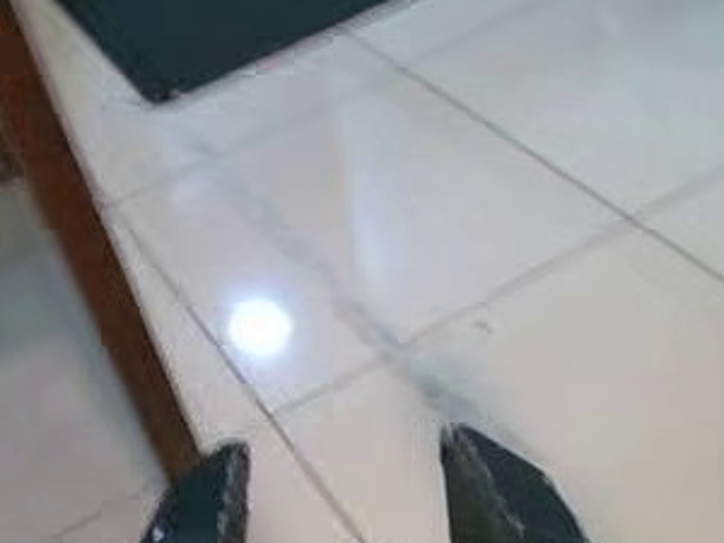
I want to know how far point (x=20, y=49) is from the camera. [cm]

58.4 centimetres

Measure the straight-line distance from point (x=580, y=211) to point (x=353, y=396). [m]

0.416 metres

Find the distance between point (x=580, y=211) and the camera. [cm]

134.0 centimetres

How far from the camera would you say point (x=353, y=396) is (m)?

1.151 metres

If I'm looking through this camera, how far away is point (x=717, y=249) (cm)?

125.2 centimetres

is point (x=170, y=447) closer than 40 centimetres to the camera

No

